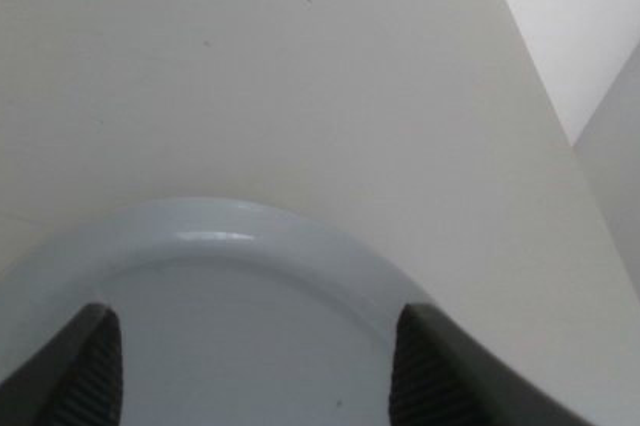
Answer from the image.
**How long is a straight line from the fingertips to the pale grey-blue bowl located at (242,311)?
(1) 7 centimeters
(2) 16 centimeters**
(2)

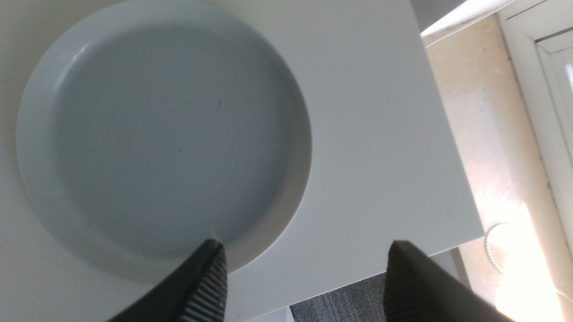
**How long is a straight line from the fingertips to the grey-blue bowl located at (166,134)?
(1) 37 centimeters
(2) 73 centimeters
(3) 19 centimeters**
(3)

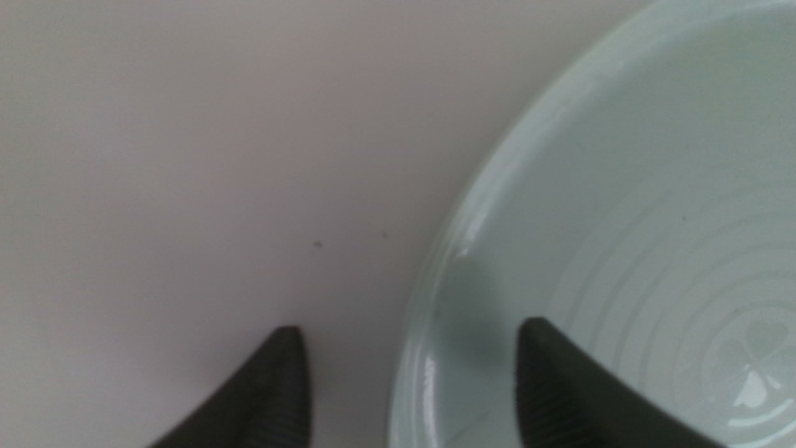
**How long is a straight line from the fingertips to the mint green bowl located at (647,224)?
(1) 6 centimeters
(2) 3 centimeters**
(1)

